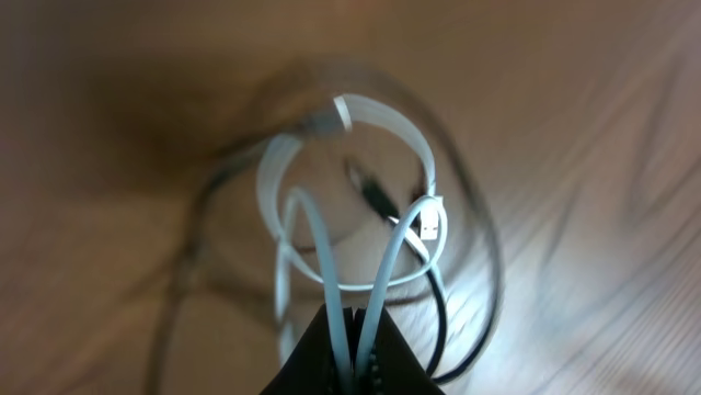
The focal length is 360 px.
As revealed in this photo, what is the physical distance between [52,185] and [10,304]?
77mm

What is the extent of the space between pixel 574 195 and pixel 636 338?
11.2 cm

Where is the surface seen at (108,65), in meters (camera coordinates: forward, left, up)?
(0.210, 0.146, 0.079)

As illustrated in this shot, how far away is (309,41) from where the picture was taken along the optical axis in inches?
8.54

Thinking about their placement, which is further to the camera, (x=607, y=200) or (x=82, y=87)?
(x=607, y=200)

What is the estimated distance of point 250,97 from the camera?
21.7cm

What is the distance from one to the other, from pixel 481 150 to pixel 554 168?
52 millimetres

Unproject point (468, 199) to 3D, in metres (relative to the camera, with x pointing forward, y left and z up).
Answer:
(0.231, -0.075, -0.001)

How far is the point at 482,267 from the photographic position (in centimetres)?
23.5

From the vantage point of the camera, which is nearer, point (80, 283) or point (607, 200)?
point (80, 283)

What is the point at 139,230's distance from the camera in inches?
8.57

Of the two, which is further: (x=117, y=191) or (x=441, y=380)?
(x=441, y=380)

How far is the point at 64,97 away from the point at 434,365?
286 millimetres

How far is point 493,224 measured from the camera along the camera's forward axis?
0.765ft

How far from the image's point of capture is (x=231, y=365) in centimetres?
22.8

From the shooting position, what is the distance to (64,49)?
208 mm

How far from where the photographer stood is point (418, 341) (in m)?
0.235
